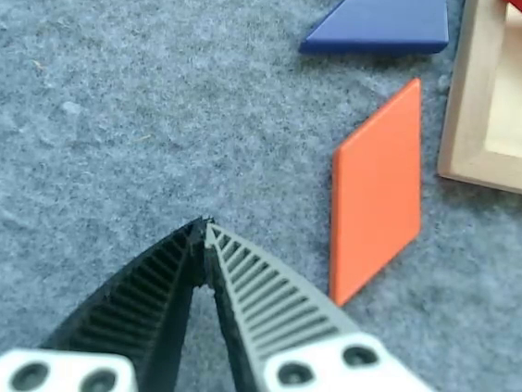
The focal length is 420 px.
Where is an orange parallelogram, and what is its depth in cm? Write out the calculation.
Pixel: (377, 192)
Endpoints: (332, 190), (420, 192)
Size in the image = √((420 - 332)² + (192 - 190)²) = 88 px
Real size ≈ 2.6 cm
Distance from the camera = focal length × real size / size in the image = 420 × 2.6 / 88 = 12.4 cm
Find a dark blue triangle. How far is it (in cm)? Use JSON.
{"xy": [395, 7], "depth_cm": 13.1}
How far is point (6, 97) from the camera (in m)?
0.137
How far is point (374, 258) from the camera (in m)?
0.126
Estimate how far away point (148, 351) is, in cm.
8.1
